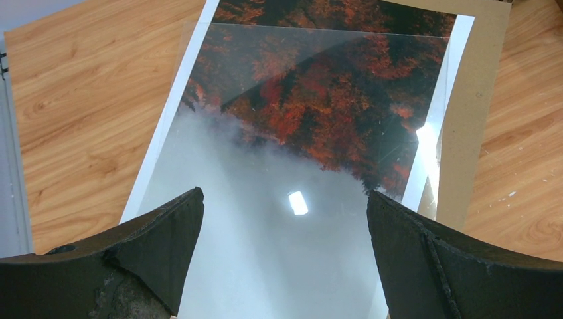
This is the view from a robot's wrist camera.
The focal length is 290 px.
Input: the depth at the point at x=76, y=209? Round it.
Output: 34 centimeters.
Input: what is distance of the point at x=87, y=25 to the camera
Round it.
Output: 42 centimeters.
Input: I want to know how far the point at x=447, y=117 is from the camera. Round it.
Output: 29 centimeters.
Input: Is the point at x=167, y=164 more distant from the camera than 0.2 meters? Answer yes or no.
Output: Yes.
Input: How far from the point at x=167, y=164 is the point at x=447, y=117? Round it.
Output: 30 centimeters.
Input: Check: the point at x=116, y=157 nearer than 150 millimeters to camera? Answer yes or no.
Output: No.
